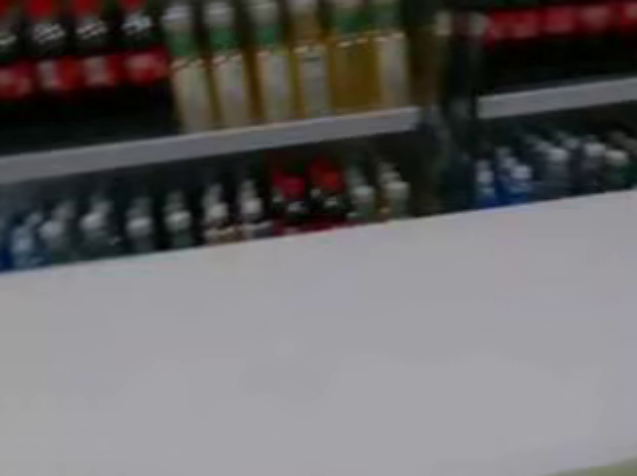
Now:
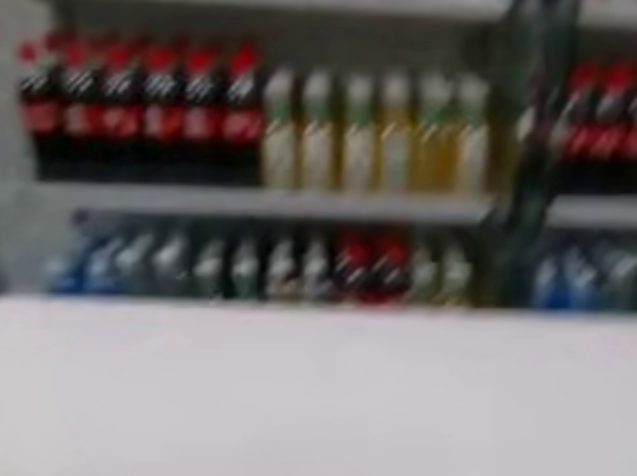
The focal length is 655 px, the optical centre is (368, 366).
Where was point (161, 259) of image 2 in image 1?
[88, 225]
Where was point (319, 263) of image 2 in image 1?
[254, 202]
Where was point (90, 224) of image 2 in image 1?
[2, 201]
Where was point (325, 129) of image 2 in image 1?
[235, 55]
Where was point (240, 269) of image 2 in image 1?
[173, 221]
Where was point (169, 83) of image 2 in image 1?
[57, 31]
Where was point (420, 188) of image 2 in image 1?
[345, 104]
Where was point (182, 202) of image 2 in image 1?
[97, 160]
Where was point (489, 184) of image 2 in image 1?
[414, 89]
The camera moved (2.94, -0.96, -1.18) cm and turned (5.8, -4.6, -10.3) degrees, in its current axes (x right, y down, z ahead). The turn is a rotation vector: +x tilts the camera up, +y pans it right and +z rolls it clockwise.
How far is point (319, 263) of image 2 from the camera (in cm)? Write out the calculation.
In image 1: (254, 202)
Lens distortion: small
Corrected for the turn = (254, 202) rotated by (-5.8, 4.6, 10.3) degrees = (333, 259)
Disparity in x = 333 − 319 = 14 px
Pixels from centre = 333 − 368 = -35 px
Depth = (focal length × move right − pixels from centre × move ahead) ÷ disparity = (655 × 2.94 − (-35) × (-1.18)) ÷ 14 = (1925.7 − 41.3) ÷ 14 = 1884.4 ÷ 14 = 134.6 cm
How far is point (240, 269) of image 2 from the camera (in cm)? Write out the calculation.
In image 1: (173, 221)
Lens distortion: small
Corrected for the turn = (173, 221) rotated by (-5.8, 4.6, 10.3) degrees = (254, 264)
Disparity in x = 254 − 240 = 14 px
Pixels from centre = 254 − 368 = -114 px
Depth = (focal length × move right − pixels from centre × move ahead) ÷ disparity = (655 × 2.94 − (-114) × (-1.18)) ÷ 14 = (1925.7 − 134.52) ÷ 14 = 1791.18 ÷ 14 = 127.9 cm
